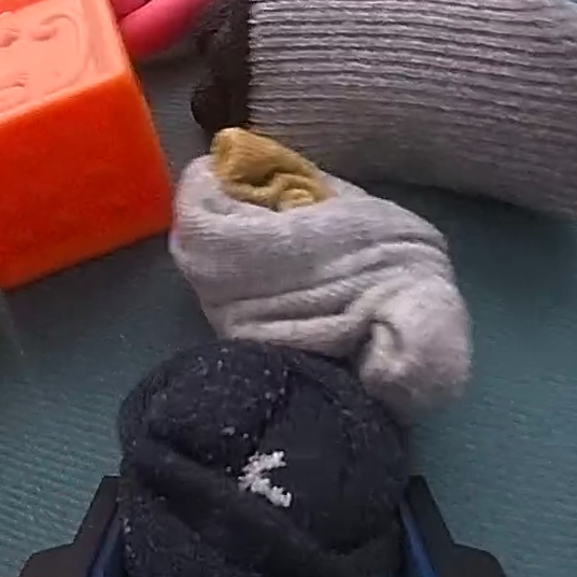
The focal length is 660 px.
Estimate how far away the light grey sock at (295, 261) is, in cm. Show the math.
Physical span ≈ 6.1 cm
Opposite edges: (174, 205), (471, 343)
Span in the image = √((471 - 174)² + (343 - 205)²) = 327 px
Depth = focal length · physical span / span in the image = 660 · 6.1 / 327 = 12.3 cm
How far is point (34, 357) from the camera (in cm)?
15.4
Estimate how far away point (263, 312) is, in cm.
12.0
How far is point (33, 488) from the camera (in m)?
0.140
